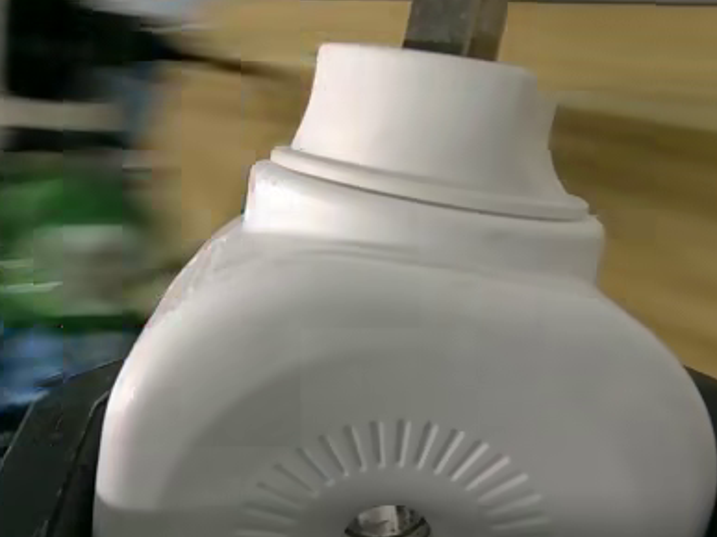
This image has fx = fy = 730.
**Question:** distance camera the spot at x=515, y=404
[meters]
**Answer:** 0.064 m.

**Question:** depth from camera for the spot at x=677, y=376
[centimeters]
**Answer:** 6.9 cm.

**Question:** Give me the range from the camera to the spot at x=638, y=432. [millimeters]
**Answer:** 65 mm.

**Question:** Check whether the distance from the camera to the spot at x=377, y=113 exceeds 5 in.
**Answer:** No.

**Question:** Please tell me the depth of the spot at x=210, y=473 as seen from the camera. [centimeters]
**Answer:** 6.1 cm.

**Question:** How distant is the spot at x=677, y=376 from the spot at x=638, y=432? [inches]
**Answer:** 0.3 in.

